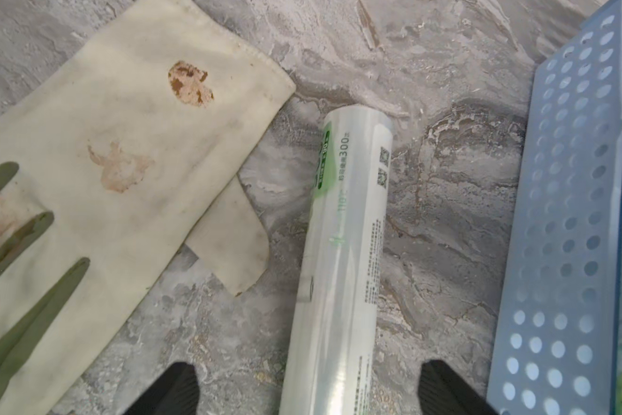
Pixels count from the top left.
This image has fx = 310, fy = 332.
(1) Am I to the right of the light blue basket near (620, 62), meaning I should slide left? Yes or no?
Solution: No.
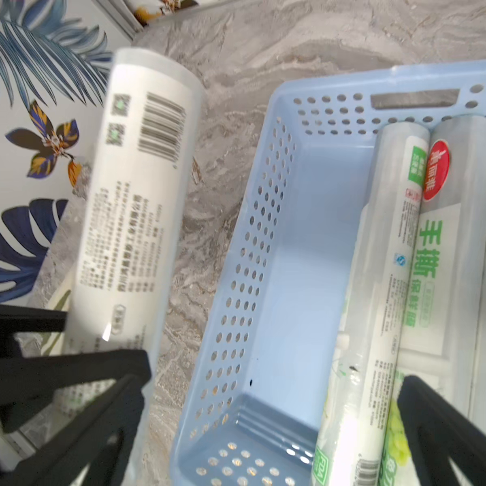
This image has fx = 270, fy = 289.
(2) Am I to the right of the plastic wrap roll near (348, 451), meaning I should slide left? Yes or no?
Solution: No.
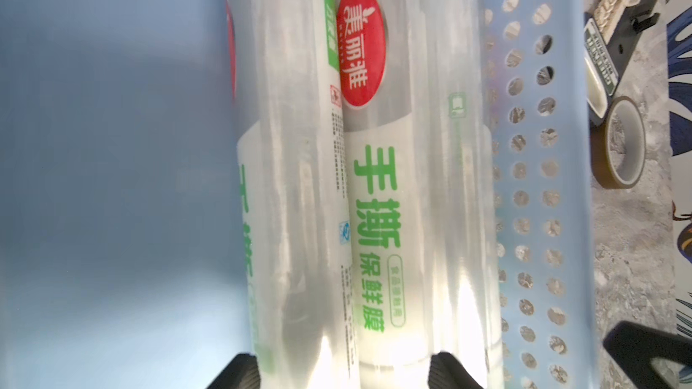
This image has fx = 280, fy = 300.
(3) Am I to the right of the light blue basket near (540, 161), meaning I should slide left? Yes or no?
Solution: No.
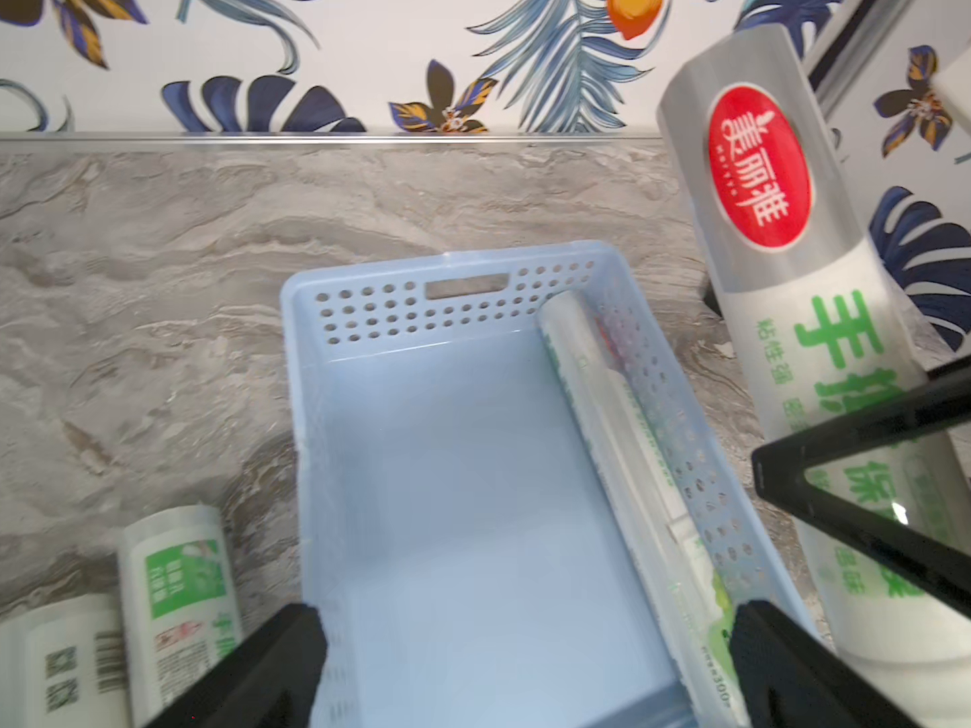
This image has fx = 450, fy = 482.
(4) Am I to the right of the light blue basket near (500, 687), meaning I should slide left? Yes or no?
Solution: Yes.
